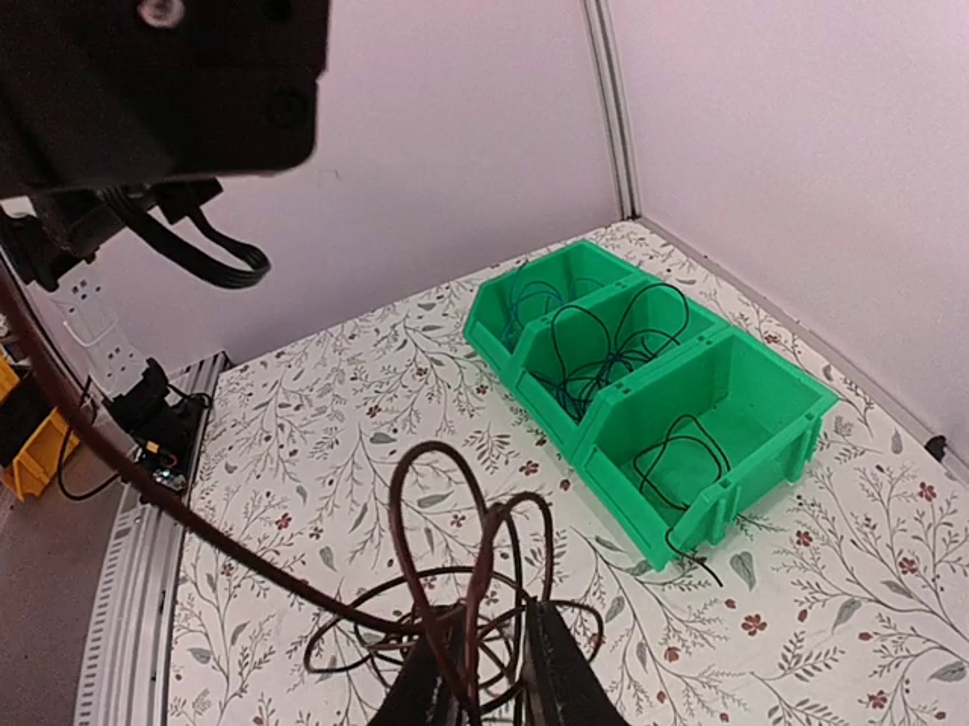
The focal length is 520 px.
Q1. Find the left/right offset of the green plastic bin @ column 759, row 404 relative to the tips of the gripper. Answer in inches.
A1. 9.3 right

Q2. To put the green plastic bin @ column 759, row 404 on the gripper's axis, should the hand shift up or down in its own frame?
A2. down

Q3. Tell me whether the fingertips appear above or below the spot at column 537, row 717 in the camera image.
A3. Above.

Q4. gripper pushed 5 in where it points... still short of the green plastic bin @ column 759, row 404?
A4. Yes.

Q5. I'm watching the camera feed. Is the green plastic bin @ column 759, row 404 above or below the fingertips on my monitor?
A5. Above.

